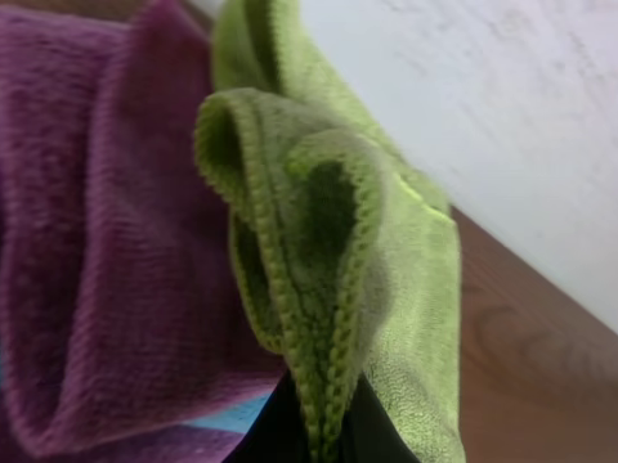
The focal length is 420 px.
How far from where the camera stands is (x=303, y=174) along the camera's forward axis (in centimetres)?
10.2

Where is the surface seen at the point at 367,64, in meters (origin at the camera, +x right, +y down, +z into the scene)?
(0.044, -0.125, 0.312)

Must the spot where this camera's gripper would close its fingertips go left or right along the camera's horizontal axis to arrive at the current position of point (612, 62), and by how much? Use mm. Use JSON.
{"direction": "right", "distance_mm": 199}

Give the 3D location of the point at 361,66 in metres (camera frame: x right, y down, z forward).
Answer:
(0.040, -0.125, 0.315)

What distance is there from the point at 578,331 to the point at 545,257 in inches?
6.42

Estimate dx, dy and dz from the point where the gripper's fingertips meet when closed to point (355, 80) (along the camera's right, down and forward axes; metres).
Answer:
(0.035, -0.153, 0.233)

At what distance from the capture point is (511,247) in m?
0.52

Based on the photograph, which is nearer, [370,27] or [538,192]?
[370,27]

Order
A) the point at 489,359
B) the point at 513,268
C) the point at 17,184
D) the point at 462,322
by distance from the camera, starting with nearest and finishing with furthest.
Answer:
the point at 17,184 → the point at 462,322 → the point at 489,359 → the point at 513,268

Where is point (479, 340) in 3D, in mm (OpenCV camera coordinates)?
(175, 112, 423)

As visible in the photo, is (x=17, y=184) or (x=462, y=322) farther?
(x=462, y=322)

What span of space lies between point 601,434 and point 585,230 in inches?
15.19

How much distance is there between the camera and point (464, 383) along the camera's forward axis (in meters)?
0.40

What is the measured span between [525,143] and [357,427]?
0.36 metres

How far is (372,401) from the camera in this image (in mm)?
71

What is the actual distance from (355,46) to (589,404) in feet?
2.10

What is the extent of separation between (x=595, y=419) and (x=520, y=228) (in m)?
0.37

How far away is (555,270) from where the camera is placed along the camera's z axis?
1.925 ft

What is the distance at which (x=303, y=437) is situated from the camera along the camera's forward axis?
0.217ft

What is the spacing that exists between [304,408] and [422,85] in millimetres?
304

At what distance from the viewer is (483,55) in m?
0.29

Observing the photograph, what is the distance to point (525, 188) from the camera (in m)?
0.42

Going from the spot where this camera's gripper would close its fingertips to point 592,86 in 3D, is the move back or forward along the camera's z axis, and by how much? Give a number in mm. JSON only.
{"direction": "forward", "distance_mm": 195}

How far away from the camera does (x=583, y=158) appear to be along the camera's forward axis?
36.2 centimetres

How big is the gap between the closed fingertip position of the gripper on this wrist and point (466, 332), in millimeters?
354

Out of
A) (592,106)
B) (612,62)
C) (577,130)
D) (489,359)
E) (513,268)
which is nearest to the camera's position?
(612,62)

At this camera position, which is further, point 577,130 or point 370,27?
point 577,130
